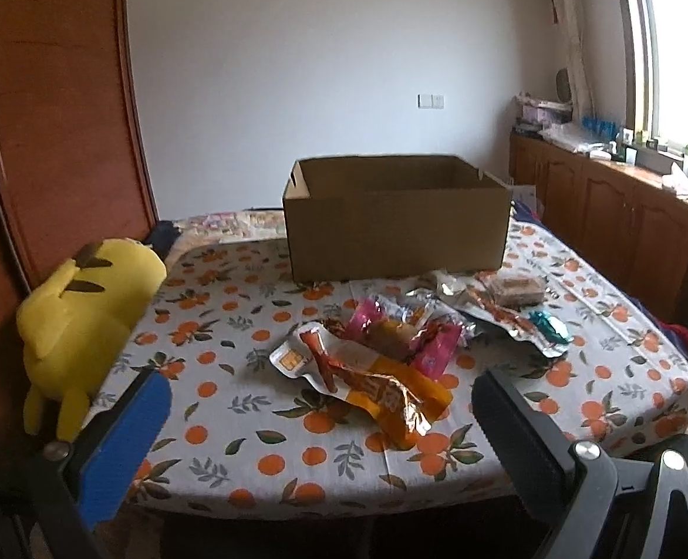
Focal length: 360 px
The spot at pixel <457, 55> appears at a camera distance of 1.89 m.
Looking through the camera, the spot at pixel <264, 187> is about 2.22 m away.
The straight-line distance between the spot at pixel <282, 186> and the spot at pixel <402, 56> is 1.13 m.
